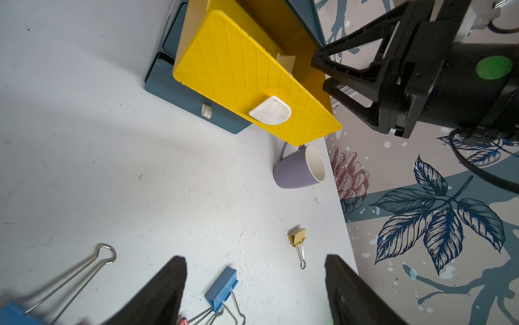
What distance separates the blue clip located at (219,292) from the camera?
A. 25.5 cm
B. 11.1 cm
C. 16.8 cm
-> A
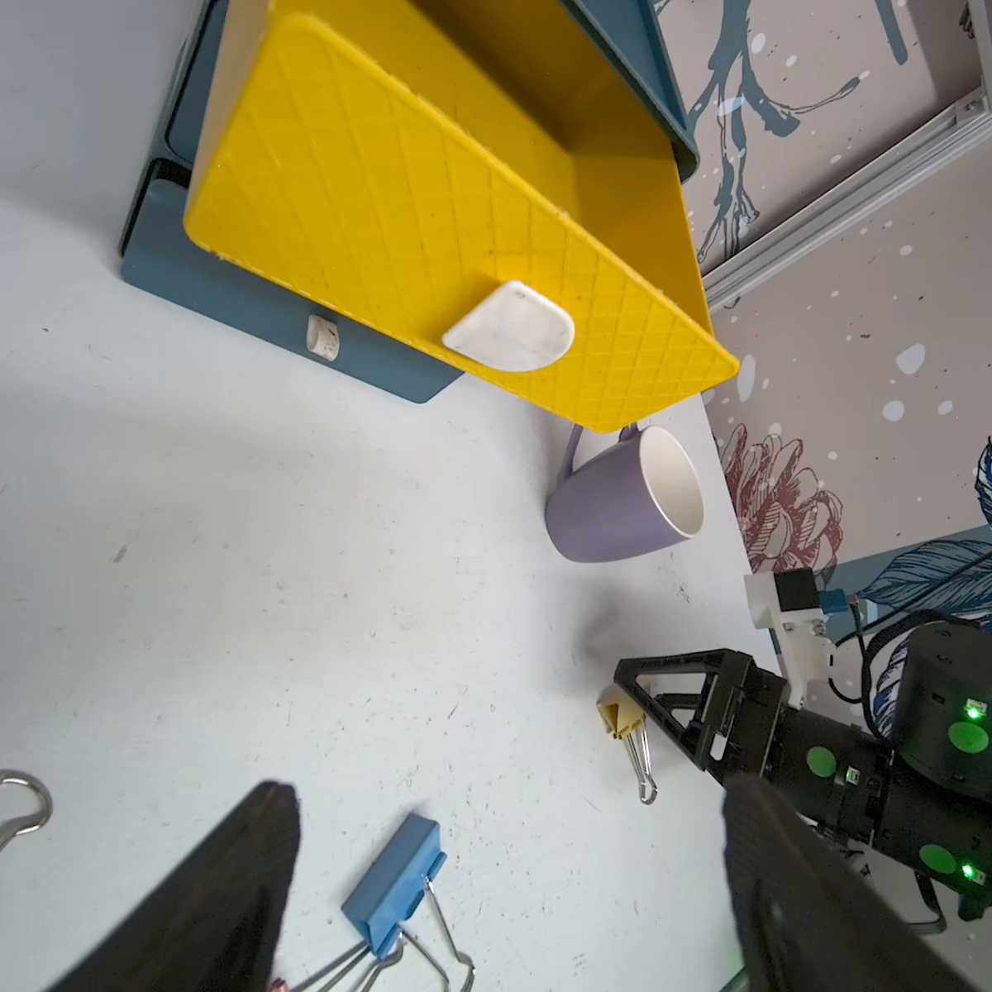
What distance separates the blue clip located at (382,903) from the camera?
A. 88.6 cm
B. 47.2 cm
C. 25.1 cm
D. 166.4 cm
-> C
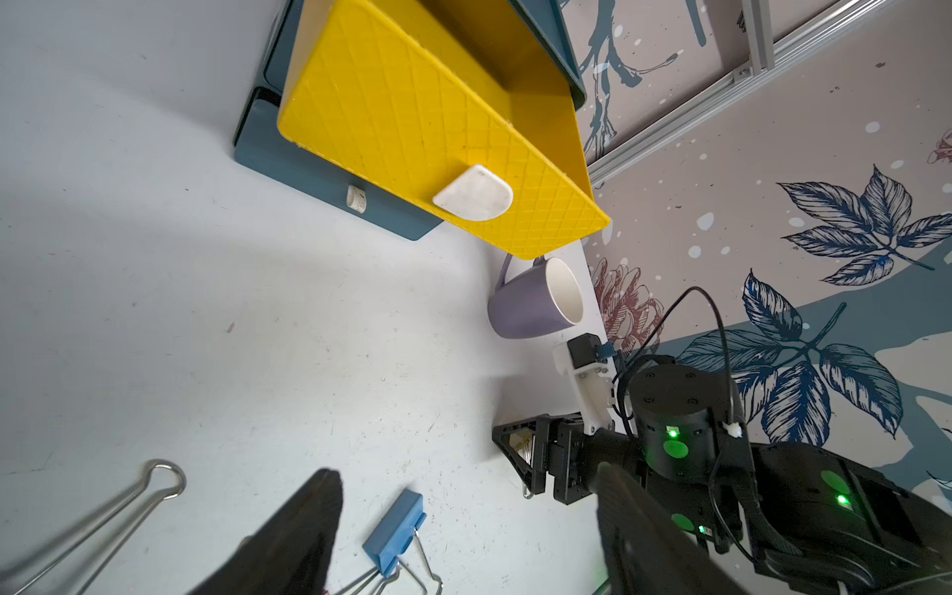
What distance separates the blue clip located at (388,542) from the camera?
A. 40.5 cm
B. 24.8 cm
C. 15.2 cm
-> B
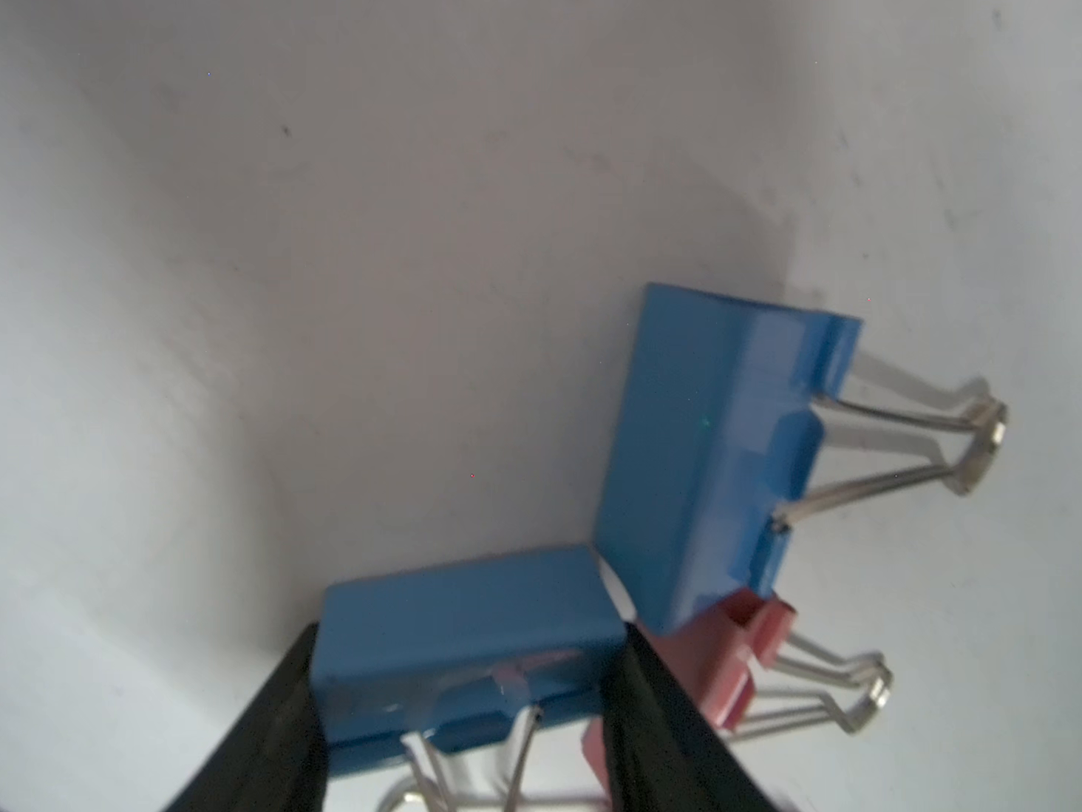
What distance separates the blue binder clip located at (448,648) from the camera?
A. 8.0 cm
B. 4.9 cm
C. 13.2 cm
-> A
